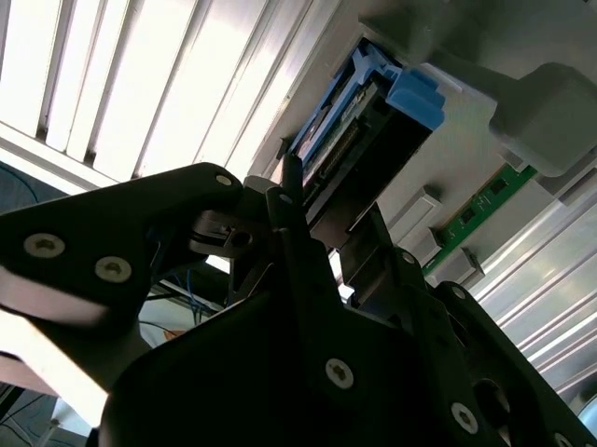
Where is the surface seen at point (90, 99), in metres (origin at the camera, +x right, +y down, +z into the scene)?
(-0.158, -0.093, 0.278)

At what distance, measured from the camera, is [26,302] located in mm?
63

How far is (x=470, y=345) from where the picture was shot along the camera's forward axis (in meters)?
0.11

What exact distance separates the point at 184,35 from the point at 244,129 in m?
0.07

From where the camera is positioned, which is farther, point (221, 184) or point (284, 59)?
point (284, 59)

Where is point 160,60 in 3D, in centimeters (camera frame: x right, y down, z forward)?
(-9.7, -11.5, 25.9)

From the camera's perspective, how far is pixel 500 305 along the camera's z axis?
0.34 m

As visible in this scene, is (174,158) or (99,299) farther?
(174,158)

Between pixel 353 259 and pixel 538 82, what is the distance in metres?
0.09

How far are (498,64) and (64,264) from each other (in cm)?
26.3

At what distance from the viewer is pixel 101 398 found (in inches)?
2.39

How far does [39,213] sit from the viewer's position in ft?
0.23

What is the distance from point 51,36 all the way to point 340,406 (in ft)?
1.02

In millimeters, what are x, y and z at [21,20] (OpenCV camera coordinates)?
(-190, -139, 252)

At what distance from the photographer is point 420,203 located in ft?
0.92

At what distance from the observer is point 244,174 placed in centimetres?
29.9

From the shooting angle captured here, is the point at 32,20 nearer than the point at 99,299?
No

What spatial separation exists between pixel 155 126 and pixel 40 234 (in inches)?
9.41

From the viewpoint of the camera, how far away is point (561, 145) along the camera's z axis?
0.12m

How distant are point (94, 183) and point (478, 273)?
32.7cm

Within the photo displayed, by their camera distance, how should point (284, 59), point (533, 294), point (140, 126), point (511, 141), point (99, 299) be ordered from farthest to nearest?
1. point (533, 294)
2. point (140, 126)
3. point (284, 59)
4. point (511, 141)
5. point (99, 299)

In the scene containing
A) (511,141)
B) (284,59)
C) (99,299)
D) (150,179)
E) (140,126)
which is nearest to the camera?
(99,299)

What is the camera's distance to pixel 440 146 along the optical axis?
0.26 meters
